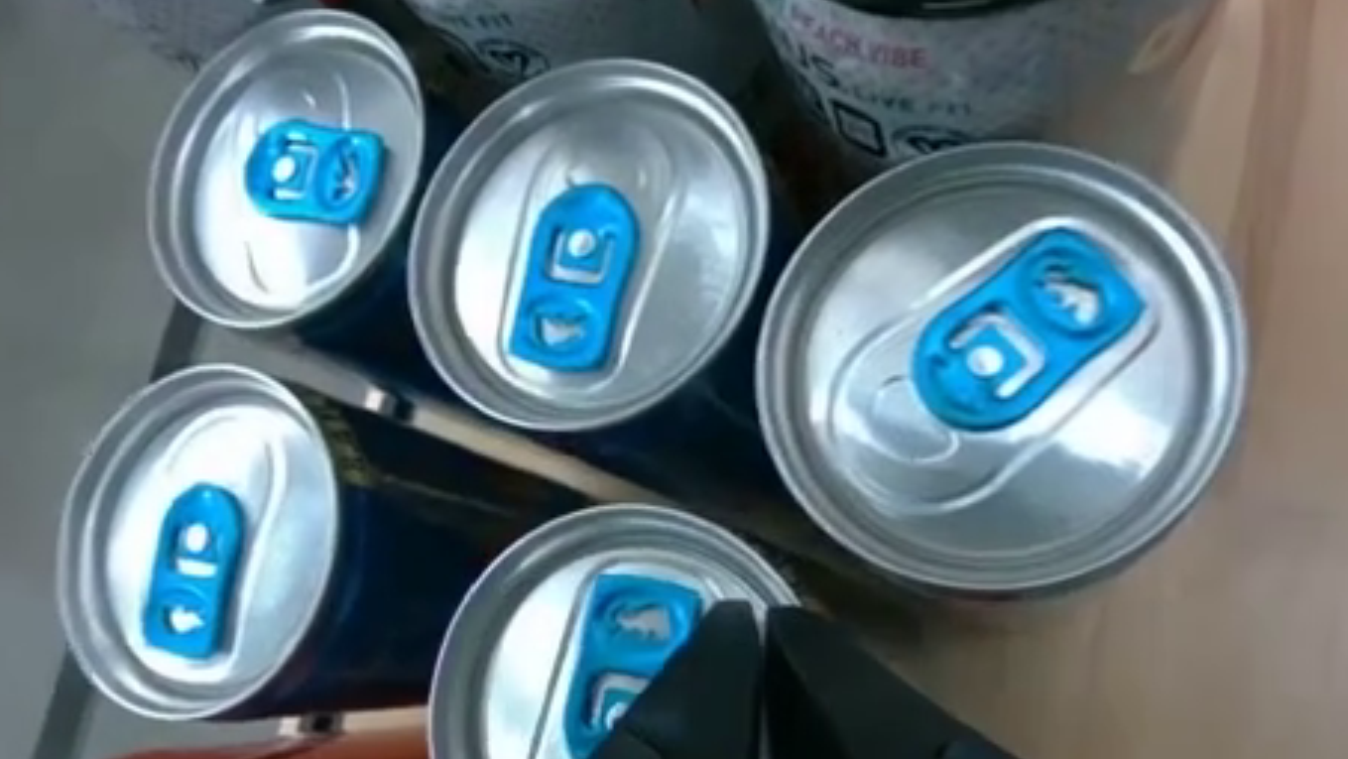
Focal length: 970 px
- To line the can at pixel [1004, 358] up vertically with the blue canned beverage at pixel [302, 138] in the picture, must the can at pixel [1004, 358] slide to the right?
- no
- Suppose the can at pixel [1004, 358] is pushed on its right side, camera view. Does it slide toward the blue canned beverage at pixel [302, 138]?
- yes
